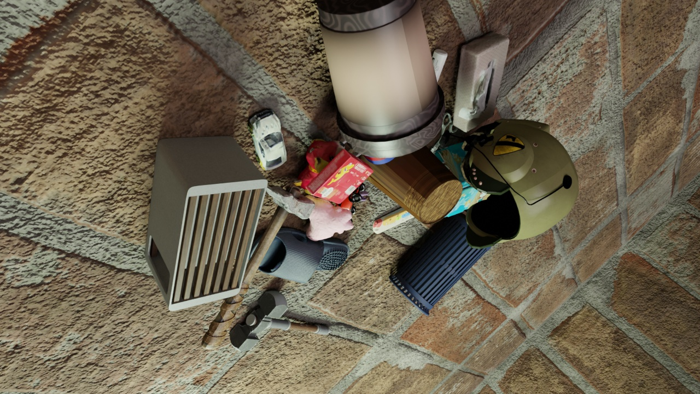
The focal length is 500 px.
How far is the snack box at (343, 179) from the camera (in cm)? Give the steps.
Edges: (357, 157), (318, 197)
Real size ≈ 9.5 cm
Apparent size = √((357 − 318)² + (197 − 157)²) = 56 px
Distance from the camera = focal length × real size / apparent size = 500 × 9.5 / 56 = 84.8 cm
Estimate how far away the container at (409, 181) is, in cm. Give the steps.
Edges: (369, 164), (439, 220)
Real size ≈ 16.7 cm
Apparent size = √((439 − 369)² + (220 − 164)²) = 90 px
Distance from the camera = focal length × real size / apparent size = 500 × 16.7 / 90 = 92.8 cm
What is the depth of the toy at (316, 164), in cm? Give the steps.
Edges: (336, 141), (295, 185)
Real size ≈ 10.5 cm
Apparent size = √((336 − 295)² + (185 − 141)²) = 60 px
Distance from the camera = focal length × real size / apparent size = 500 × 10.5 / 60 = 87.5 cm
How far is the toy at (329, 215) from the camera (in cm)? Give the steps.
Edges: (308, 226), (353, 225)
Real size ≈ 8.5 cm
Apparent size = √((353 − 308)² + (226 − 225)²) = 45 px
Distance from the camera = focal length × real size / apparent size = 500 × 8.5 / 45 = 94.4 cm
